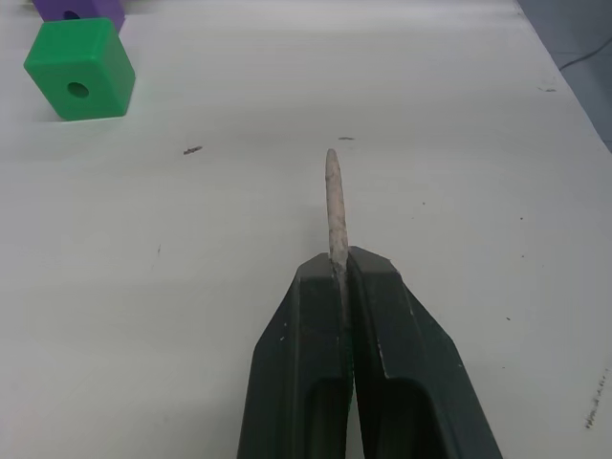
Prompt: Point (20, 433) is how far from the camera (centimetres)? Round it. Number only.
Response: 10

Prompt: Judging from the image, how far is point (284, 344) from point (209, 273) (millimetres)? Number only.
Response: 60

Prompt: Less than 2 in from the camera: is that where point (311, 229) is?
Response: No.

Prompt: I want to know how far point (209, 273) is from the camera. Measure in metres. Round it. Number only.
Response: 0.12

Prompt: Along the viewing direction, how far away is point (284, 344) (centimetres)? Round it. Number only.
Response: 7

